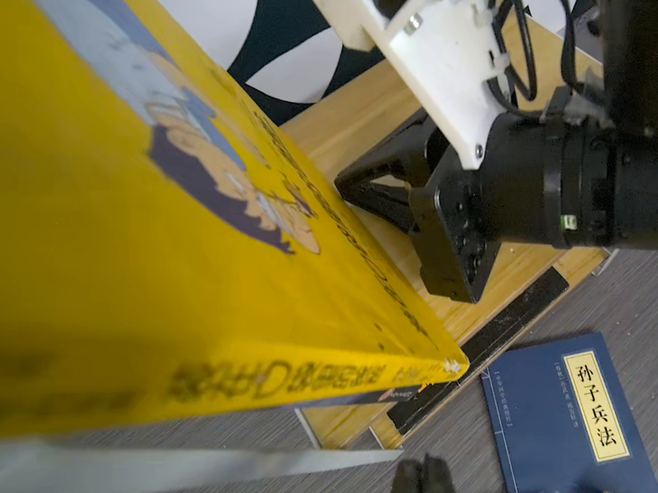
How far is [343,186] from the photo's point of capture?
0.232m

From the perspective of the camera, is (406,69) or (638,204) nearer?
(638,204)

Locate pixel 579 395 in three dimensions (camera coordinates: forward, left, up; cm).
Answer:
(32.4, -24.0, -13.5)

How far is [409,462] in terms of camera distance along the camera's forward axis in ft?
0.295

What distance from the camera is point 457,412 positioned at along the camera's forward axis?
363mm

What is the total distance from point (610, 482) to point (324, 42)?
486mm

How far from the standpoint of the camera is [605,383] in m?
0.321

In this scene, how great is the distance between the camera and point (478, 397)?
0.363m

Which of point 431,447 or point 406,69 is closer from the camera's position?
point 406,69

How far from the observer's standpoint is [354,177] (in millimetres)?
222

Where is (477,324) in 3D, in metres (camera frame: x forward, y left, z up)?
(0.197, -0.081, -0.040)

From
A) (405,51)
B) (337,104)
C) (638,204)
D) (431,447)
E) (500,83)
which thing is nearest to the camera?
(638,204)

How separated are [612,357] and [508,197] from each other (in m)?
0.308

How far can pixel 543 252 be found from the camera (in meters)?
0.206

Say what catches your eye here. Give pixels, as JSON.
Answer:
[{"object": "yellow cartoon-cover paperback", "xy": [30, 202]}]

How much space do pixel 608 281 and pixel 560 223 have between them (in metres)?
0.317

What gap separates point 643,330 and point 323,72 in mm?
431

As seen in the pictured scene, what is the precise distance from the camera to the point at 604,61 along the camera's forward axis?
0.093 meters
